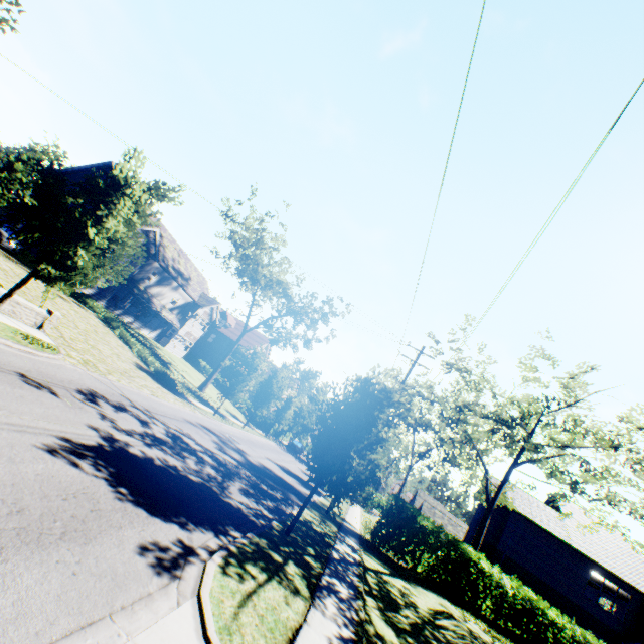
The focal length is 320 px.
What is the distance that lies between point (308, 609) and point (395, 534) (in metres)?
14.6

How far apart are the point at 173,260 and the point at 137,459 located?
34.4m

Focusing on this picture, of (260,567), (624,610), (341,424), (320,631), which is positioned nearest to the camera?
(320,631)

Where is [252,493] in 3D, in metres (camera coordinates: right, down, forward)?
(-2.72, 6.66, 12.51)

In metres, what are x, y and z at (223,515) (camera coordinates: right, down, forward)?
(-2.65, 5.24, 8.71)

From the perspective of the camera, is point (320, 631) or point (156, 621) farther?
point (320, 631)

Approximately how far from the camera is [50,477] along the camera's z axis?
17.4 ft

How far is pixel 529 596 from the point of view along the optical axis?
17.2m

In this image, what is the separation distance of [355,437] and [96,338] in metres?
17.6

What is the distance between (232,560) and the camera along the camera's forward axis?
655cm

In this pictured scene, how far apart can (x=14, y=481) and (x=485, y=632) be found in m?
18.6

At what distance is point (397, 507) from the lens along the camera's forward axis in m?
19.9

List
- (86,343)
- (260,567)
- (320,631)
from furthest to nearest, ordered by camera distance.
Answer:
1. (86,343)
2. (260,567)
3. (320,631)

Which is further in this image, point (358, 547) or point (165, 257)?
point (165, 257)

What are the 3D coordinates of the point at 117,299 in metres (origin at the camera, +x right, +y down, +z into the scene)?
(-20.61, -2.28, 32.41)

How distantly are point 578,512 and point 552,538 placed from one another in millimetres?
6363

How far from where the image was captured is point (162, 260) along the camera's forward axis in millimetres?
35062

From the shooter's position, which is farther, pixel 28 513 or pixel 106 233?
pixel 106 233

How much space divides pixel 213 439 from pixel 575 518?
32.8m

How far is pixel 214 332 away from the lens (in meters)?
54.8

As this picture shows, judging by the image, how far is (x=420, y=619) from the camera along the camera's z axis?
11500mm

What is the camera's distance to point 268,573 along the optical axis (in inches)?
279

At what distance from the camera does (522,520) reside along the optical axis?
26781 mm
